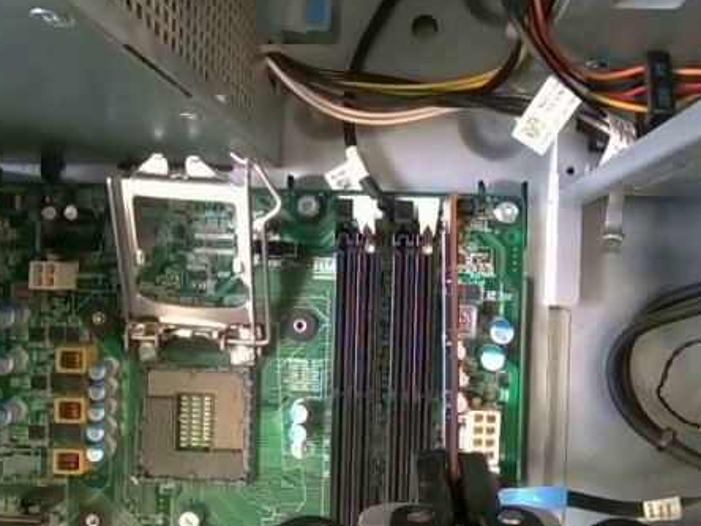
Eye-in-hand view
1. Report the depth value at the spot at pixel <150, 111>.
16.3 cm
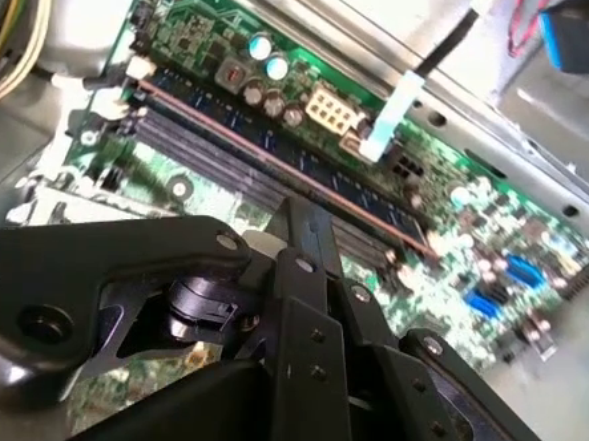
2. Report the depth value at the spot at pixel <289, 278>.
11.2 cm
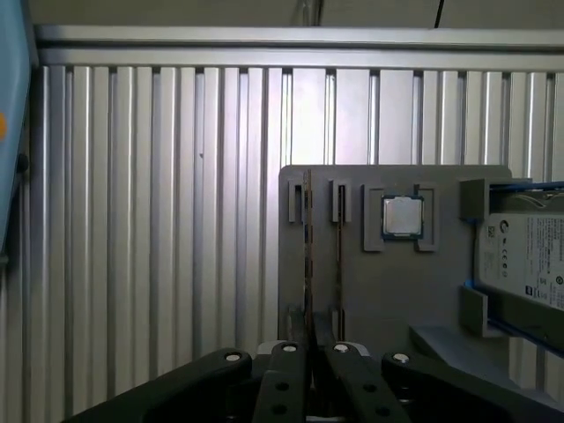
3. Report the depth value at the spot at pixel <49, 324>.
31.8 cm
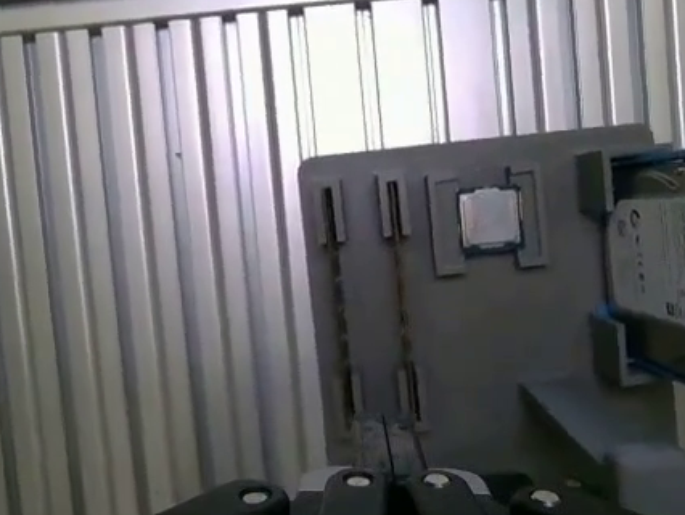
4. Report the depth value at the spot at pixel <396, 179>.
34.5 cm
